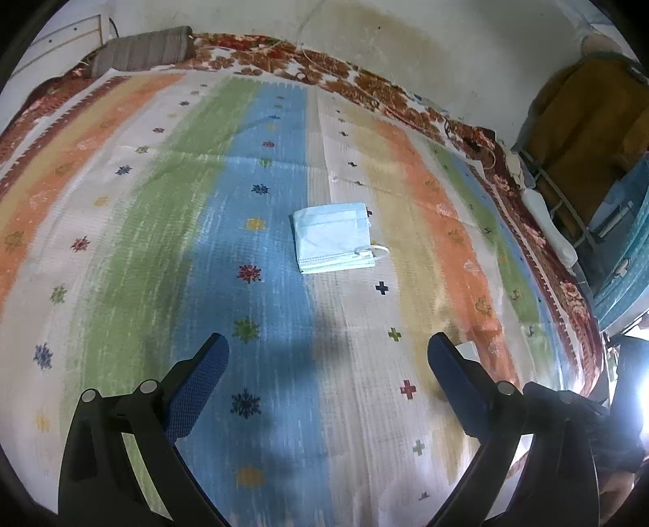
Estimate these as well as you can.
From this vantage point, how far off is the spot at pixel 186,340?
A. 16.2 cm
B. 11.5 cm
A
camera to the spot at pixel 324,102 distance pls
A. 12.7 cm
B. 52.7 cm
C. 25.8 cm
B
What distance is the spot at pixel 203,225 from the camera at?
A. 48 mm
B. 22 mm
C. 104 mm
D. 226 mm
D
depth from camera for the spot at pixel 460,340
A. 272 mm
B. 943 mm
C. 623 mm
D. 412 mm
A
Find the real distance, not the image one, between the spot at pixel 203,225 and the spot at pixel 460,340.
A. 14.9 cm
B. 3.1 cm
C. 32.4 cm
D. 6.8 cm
C
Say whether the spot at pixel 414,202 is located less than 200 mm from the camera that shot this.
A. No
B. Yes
A
